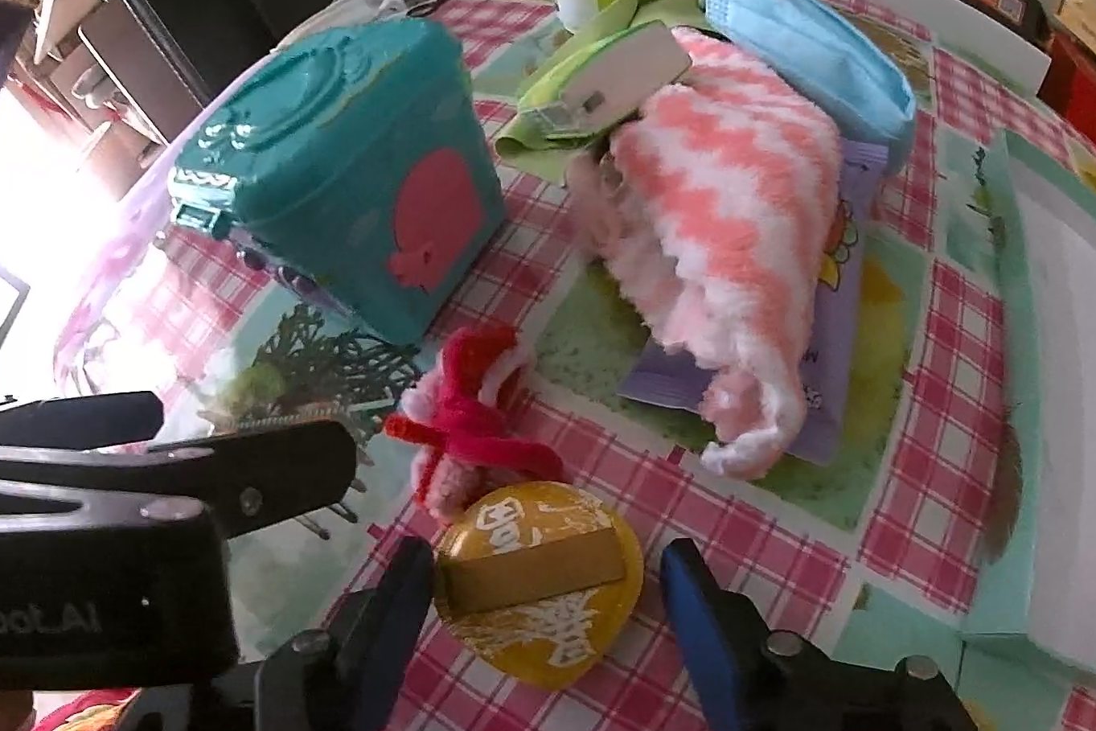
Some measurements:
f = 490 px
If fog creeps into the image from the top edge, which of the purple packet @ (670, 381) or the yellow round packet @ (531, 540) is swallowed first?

the purple packet

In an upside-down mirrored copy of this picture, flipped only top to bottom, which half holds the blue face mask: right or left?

right

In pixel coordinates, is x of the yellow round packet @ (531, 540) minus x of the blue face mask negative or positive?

negative

